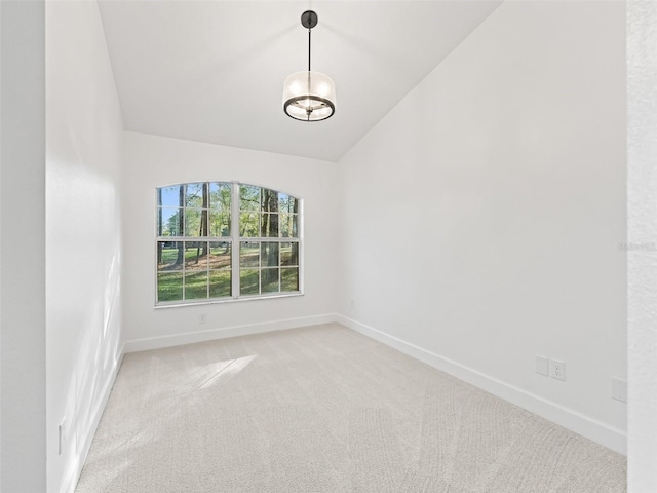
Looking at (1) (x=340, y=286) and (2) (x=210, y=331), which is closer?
(2) (x=210, y=331)

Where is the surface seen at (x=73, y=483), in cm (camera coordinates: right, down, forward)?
(-126, 117, 159)

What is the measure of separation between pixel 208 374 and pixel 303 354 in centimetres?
96

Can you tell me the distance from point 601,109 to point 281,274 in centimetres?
374

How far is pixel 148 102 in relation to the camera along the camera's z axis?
124 inches

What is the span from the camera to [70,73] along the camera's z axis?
5.20 feet

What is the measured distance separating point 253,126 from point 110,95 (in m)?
1.43

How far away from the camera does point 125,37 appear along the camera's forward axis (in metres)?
2.50

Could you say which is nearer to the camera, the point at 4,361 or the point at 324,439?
the point at 4,361

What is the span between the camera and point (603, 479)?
1.67 metres

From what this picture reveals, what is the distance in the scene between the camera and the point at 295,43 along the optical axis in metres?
2.75

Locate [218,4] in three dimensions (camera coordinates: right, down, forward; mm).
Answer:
(-813, -1781, 2361)

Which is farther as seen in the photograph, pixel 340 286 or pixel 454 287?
pixel 340 286

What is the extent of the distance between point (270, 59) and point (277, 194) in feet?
6.34

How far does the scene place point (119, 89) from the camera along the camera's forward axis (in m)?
2.99

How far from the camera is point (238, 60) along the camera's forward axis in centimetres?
284

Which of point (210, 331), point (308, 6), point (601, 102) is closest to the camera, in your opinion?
point (601, 102)

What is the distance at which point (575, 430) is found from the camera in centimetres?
207

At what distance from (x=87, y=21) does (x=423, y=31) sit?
2.44 meters

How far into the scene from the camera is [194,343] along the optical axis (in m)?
3.82

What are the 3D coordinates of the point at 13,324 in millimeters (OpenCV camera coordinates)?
(-1183, 291, 1205)

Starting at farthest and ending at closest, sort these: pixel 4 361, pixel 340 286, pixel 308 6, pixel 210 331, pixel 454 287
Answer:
pixel 340 286 > pixel 210 331 > pixel 454 287 > pixel 308 6 > pixel 4 361

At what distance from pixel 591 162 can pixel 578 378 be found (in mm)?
1385
